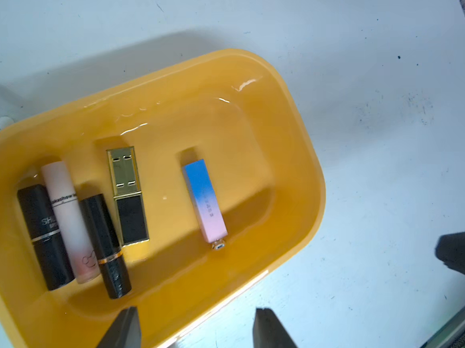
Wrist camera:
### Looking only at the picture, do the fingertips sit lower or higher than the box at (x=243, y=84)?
lower

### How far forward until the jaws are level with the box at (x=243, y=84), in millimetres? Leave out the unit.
197

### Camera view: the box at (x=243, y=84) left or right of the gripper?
right

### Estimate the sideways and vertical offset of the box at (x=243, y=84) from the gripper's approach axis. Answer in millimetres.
34 to the right, then 42 up

